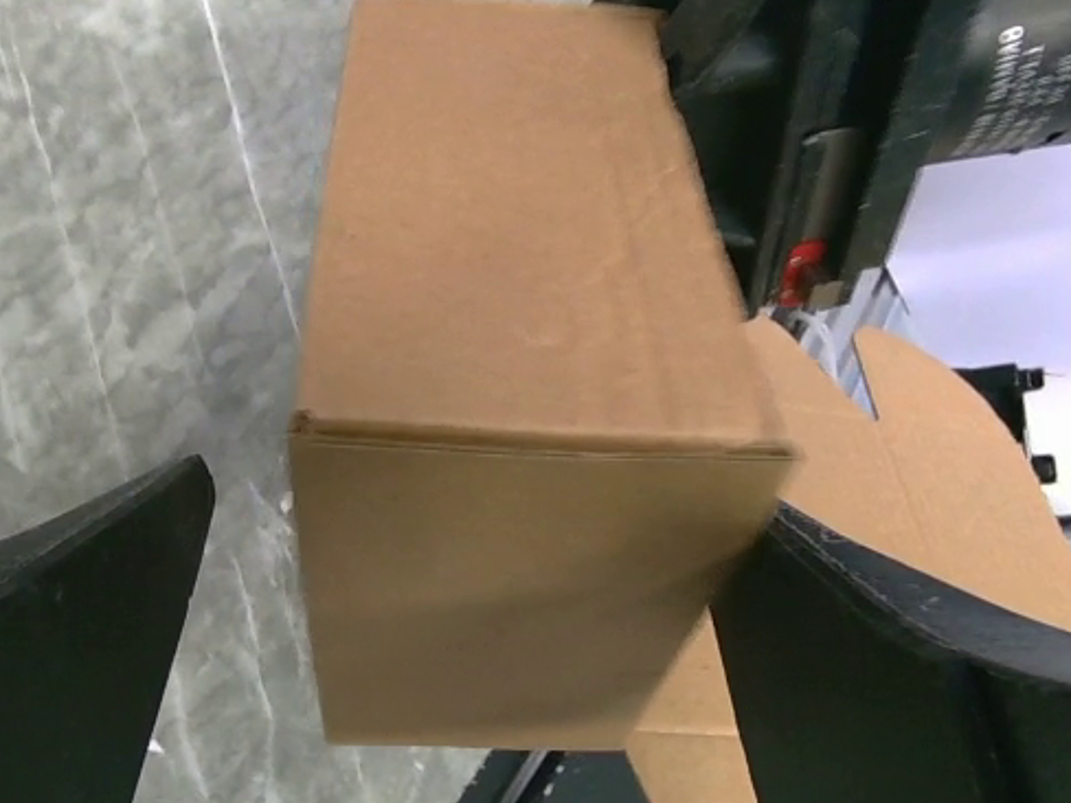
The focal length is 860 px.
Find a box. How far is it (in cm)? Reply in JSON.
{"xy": [540, 455], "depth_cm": 10.1}
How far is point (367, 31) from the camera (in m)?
0.155
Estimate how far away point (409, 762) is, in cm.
32.0
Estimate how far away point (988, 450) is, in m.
0.273
